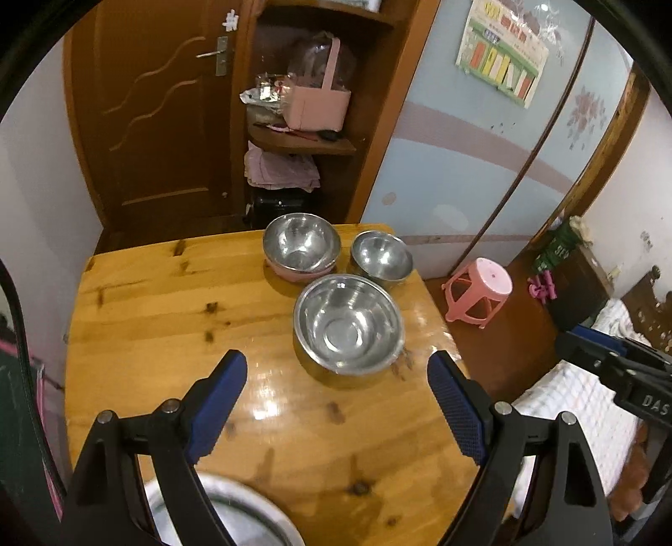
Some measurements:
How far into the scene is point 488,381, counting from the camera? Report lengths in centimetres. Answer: 113.5 centimetres
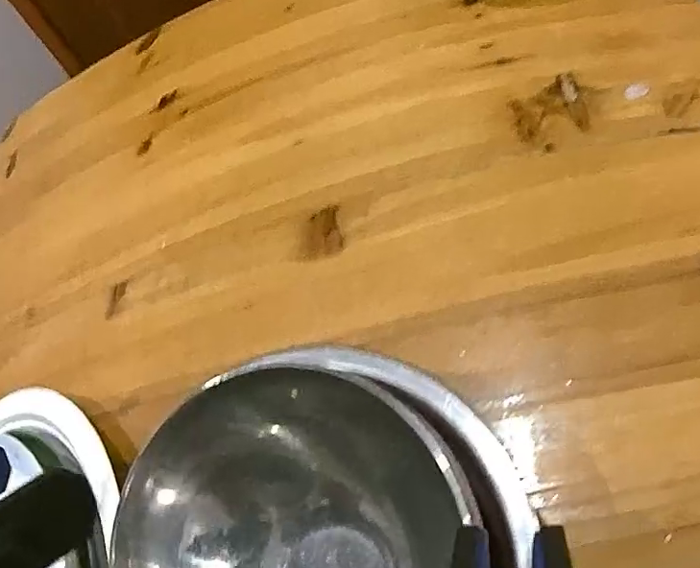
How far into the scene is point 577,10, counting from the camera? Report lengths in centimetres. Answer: 32.0 centimetres
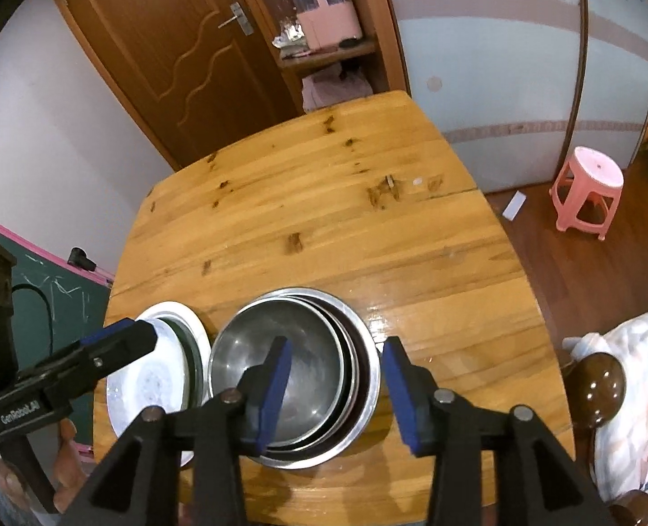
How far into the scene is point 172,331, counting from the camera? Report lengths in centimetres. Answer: 27.8 centimetres
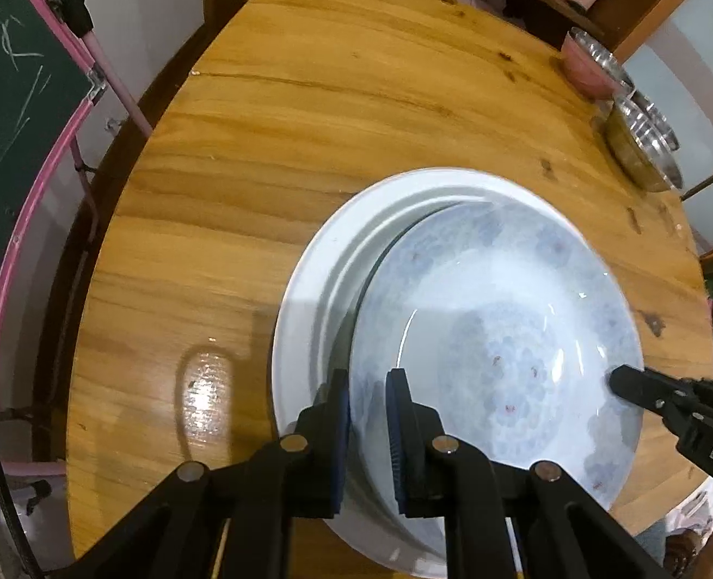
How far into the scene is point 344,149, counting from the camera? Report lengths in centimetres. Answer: 19.0 centimetres
